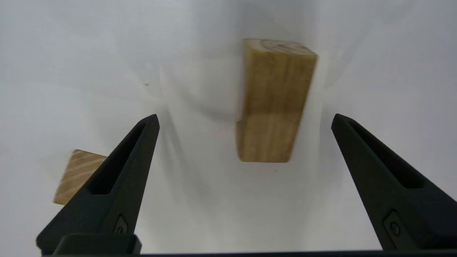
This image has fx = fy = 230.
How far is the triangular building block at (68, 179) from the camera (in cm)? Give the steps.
Real size ≈ 3.7 cm
Endpoints: (54, 196), (91, 153)
Size in the image = √((91 - 54)² + (196 - 153)²) = 57 px
Distance from the camera = focal length · real size / size in the image = 230 · 3.7 / 57 = 14.9 cm
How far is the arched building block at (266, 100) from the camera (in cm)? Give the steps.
Real size ≈ 2.9 cm
Endpoints: (244, 99), (305, 104)
Size in the image = √((305 - 244)² + (104 - 99)²) = 61 px
Distance from the camera = focal length · real size / size in the image = 230 · 2.9 / 61 = 10.9 cm
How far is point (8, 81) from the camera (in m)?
0.129
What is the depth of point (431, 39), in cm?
12.9
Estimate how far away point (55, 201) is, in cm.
15.4
